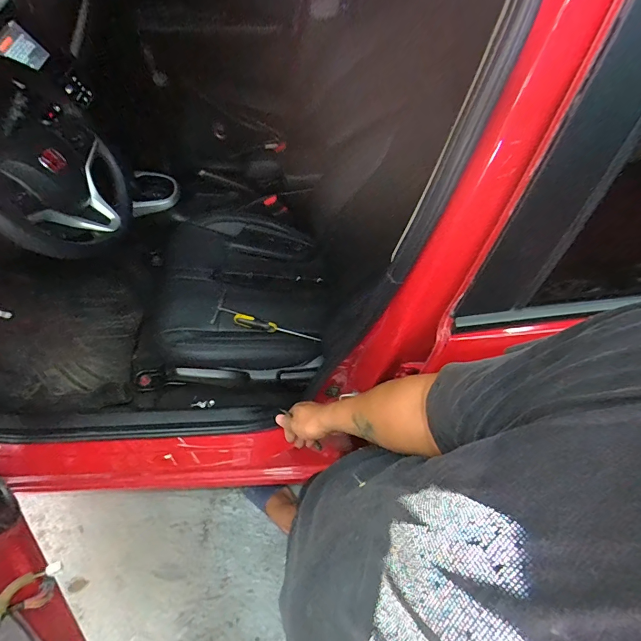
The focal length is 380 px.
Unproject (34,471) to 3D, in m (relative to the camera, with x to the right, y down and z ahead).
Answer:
(-0.798, 0.420, 1.062)

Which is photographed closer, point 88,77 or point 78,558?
point 78,558

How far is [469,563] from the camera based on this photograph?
0.21 meters

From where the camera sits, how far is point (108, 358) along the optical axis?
4.234 feet

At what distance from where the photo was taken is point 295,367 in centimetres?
102.1

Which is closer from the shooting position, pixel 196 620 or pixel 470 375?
pixel 470 375

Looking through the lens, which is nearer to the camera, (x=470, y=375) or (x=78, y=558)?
(x=470, y=375)

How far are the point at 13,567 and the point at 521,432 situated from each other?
3.446 feet

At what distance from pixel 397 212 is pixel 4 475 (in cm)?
128.0

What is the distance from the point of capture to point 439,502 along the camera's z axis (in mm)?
262

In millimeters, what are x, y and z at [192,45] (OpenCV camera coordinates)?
(-524, -1126, 1561)

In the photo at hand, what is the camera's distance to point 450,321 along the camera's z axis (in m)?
0.51

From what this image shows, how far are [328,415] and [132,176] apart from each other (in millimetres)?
1082

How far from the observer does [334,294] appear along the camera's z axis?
117.4cm

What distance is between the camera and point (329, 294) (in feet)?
3.86

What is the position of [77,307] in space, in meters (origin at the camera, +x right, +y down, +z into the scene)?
(-0.833, -0.045, 1.309)

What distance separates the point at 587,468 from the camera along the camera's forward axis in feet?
0.60

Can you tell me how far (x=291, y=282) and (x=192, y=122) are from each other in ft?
3.21

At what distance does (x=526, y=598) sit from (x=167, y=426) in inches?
43.51

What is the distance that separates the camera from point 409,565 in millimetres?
250

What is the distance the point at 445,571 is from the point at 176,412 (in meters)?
1.06

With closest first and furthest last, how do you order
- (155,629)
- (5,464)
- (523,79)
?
(523,79) → (5,464) → (155,629)

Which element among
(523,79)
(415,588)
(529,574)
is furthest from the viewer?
(523,79)
